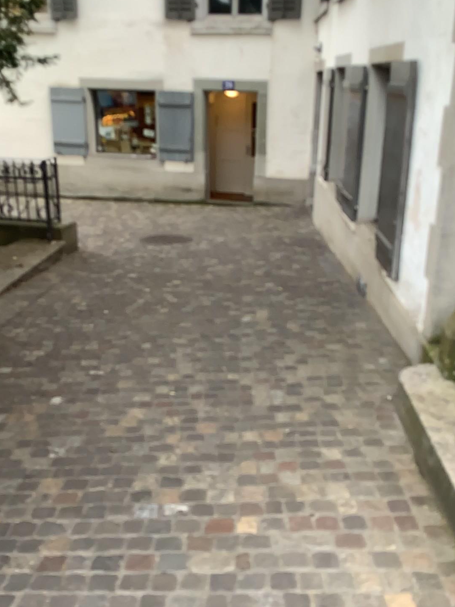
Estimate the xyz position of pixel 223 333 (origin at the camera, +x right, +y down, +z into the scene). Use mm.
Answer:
(-32, 217, 4867)

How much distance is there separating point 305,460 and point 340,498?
1.11 ft

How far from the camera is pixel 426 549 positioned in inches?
94.7

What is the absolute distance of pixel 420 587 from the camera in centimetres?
222

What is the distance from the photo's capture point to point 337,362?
4.22m

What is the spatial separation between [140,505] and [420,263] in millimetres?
2237

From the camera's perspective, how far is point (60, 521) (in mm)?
2632

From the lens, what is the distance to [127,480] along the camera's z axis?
2928 millimetres

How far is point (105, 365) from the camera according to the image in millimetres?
4321

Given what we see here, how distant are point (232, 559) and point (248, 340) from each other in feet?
7.91

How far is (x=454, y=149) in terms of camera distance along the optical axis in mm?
3584

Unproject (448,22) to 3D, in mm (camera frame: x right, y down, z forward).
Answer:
(1173, -1492, 3500)

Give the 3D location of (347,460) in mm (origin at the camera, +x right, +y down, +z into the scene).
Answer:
(533, 701, 3022)

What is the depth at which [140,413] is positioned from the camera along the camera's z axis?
142 inches

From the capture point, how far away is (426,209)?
398cm
